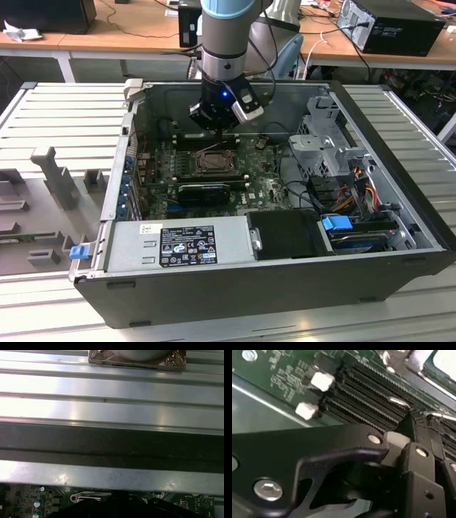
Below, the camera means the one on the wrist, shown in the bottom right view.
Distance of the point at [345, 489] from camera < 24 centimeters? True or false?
True.
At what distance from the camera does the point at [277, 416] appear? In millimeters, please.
~188 millimeters.
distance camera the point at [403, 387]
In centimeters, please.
~17.0 centimeters.
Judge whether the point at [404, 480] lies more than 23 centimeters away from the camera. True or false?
False.
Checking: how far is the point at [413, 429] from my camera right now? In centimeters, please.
~13.5 centimeters.
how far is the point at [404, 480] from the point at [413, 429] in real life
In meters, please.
~0.046 meters.
